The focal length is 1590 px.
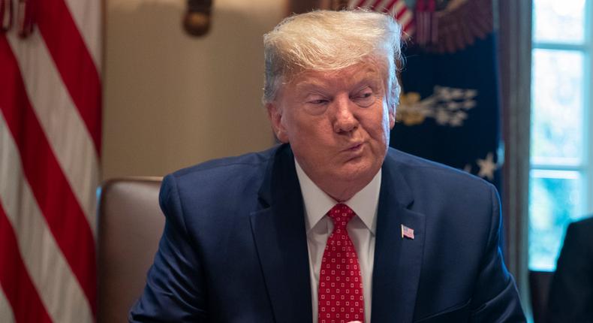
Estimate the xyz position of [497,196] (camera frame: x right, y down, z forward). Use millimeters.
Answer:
(513, 89, 4070)

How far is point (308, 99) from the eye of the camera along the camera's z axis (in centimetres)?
365

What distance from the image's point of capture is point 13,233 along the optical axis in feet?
19.8

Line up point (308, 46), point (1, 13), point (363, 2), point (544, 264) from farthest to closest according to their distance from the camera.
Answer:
point (544, 264) → point (363, 2) → point (1, 13) → point (308, 46)

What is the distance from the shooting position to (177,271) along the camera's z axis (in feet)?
12.3

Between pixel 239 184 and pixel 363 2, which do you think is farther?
pixel 363 2

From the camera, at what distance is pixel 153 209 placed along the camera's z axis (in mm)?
4441

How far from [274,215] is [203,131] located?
3.49 m

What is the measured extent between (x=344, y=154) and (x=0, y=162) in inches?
106

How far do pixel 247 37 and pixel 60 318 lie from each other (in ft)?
5.83

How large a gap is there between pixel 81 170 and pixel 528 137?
2332 millimetres

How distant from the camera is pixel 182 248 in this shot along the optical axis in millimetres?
3836

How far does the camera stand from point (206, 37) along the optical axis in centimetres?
726

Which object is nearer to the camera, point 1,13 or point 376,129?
point 376,129

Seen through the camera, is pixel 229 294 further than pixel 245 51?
No

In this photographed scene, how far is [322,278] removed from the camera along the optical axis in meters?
3.71

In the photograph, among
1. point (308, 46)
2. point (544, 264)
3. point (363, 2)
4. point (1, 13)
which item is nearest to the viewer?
point (308, 46)

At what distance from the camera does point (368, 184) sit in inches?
155

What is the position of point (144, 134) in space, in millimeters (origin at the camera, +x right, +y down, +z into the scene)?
(-689, -121, 7215)

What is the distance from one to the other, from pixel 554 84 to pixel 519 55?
1.29 meters

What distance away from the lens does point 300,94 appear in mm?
3664

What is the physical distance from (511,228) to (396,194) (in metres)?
3.73

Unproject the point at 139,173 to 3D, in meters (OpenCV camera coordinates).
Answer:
(-0.71, 0.05, 7.22)
